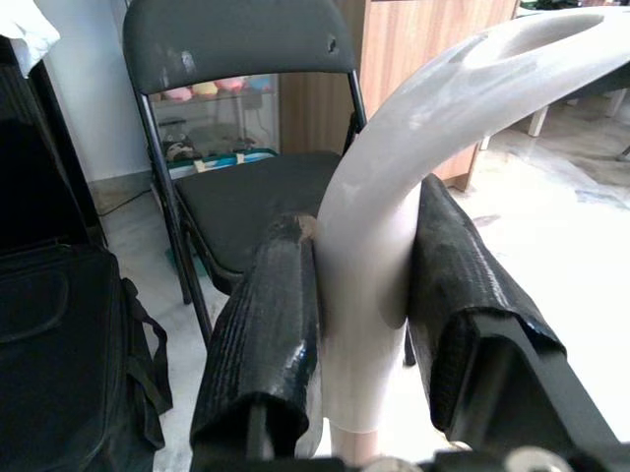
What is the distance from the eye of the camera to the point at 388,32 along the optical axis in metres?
0.992

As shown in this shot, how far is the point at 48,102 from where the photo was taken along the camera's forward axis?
0.921 meters

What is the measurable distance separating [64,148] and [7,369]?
0.636 metres

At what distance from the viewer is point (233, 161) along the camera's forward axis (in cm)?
114.5

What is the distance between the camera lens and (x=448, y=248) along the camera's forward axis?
66 mm

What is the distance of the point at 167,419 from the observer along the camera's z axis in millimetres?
745

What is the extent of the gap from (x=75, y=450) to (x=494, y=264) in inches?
23.84

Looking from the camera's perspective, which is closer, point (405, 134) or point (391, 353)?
point (405, 134)

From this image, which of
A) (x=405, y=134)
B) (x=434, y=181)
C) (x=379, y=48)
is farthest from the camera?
(x=379, y=48)

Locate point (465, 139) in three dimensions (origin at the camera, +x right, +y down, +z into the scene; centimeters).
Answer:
(2.3, -1.4, 6.1)

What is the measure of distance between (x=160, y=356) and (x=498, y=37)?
911mm

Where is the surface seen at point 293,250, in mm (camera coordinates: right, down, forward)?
(-4, 4, 71)

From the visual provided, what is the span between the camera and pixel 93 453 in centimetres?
52.0

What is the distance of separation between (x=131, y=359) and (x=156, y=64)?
520 millimetres

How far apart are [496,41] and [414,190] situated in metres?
0.028

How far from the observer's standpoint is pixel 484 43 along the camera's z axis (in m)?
0.066

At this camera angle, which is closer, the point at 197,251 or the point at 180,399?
the point at 197,251

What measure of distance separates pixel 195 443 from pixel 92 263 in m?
0.839

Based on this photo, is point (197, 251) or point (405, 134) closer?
point (405, 134)

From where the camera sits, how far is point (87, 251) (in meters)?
0.800

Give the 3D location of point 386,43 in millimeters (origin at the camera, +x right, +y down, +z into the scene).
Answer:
(179, -479, 1006)

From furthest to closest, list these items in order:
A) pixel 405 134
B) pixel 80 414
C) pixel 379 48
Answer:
pixel 379 48, pixel 80 414, pixel 405 134

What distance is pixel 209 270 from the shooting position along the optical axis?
563mm
